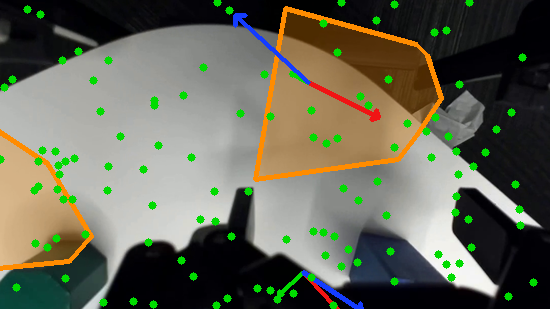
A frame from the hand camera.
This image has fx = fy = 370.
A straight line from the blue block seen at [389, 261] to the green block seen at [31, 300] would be 17.2 cm long.
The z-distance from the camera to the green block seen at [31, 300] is 17.3 cm.
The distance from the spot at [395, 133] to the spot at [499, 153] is 101.5 cm.
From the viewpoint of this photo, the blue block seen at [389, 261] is 18.8 cm away.
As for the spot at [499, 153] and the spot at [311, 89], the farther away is the spot at [499, 153].
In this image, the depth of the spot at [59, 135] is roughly 20.5 cm.
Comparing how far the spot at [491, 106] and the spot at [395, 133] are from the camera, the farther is the spot at [491, 106].
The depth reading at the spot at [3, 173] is 20.8 cm.
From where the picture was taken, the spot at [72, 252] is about 19.9 cm away.
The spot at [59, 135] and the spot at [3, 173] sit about 3.8 cm from each other.
